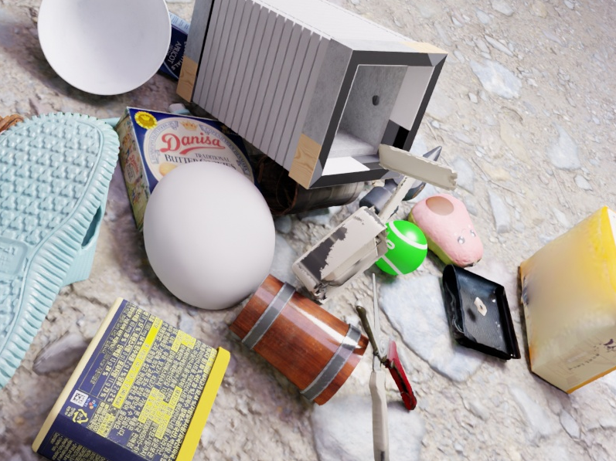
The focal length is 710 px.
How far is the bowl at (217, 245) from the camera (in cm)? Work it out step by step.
Edge pixels: (210, 162), (210, 310)
Physical size: about 14.5 cm
Size in pixels = 310 - 162 = 148 px
Depth = focal length * physical size / size in pixels = 710 * 14.5 / 148 = 69.6 cm
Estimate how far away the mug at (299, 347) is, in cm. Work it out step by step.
Edge pixels: (249, 298), (349, 376)
Physical size: about 12.3 cm
Size in pixels = sqrt((349 - 249)^2 + (376 - 298)^2) = 127 px
Depth = focal length * physical size / size in pixels = 710 * 12.3 / 127 = 68.8 cm
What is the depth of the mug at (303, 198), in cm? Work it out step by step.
Edge pixels: (250, 158), (362, 190)
Physical size: about 13.8 cm
Size in pixels = sqrt((362 - 250)^2 + (190 - 158)^2) = 116 px
Depth = focal length * physical size / size in pixels = 710 * 13.8 / 116 = 84.5 cm
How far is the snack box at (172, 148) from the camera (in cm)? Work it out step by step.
Edge pixels: (125, 183), (242, 142)
Physical size: about 13.6 cm
Size in pixels = sqrt((242 - 125)^2 + (183 - 142)^2) = 124 px
Depth = focal length * physical size / size in pixels = 710 * 13.6 / 124 = 77.9 cm
